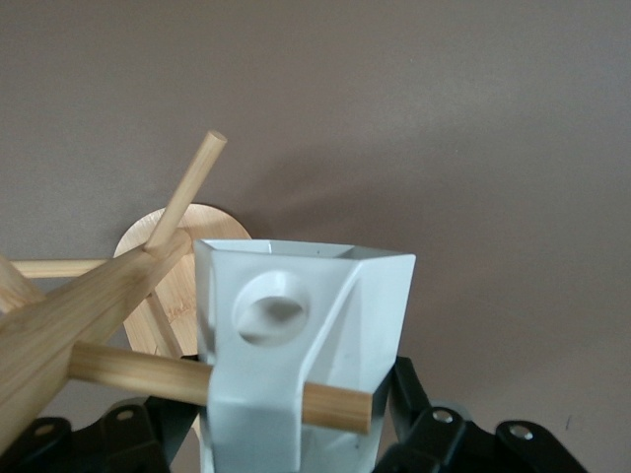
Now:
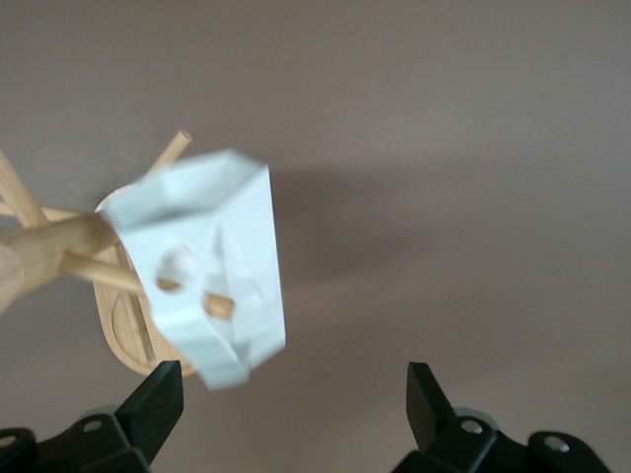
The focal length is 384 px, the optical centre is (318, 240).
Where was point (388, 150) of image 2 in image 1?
[443, 122]
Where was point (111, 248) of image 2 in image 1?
[144, 304]
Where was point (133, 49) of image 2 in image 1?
[130, 52]
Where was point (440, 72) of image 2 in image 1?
[491, 19]
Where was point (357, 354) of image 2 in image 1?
[439, 367]
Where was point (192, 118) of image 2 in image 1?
[211, 122]
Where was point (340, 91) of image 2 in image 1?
[377, 61]
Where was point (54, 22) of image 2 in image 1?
[34, 34]
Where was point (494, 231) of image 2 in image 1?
[578, 198]
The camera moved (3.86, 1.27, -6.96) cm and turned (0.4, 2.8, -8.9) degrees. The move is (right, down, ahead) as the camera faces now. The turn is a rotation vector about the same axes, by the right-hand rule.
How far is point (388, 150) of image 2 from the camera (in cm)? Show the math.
In image 1: (443, 122)
Lens distortion: small
Corrected for the turn = (443, 122) rotated by (-0.4, -2.8, 8.9) degrees = (439, 146)
Disparity in x = 439 - 388 = 51 px
Pixels from centre = 439 - 318 = 121 px
Depth = (focal length × move right - pixels from centre × move ahead) / disparity = (384 × 3.86 - 121 × (-6.96)) / 51 = (1482.24 - (-842.16)) / 51 = 2324.4 / 51 = 45.6 cm
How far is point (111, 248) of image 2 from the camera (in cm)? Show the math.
In image 1: (144, 304)
Lens distortion: small
Corrected for the turn = (144, 304) rotated by (-0.4, -2.8, 8.9) degrees = (112, 278)
Disparity in y = 278 - 248 = 30 px
Pixels from centre = 278 - 240 = 38 px
Depth = (focal length × move down - pixels from centre × move ahead) / disparity = (384 × 1.27 - 38 × (-6.96)) / 30 = (487.68 - (-264.48)) / 30 = 752.16 / 30 = 25.1 cm
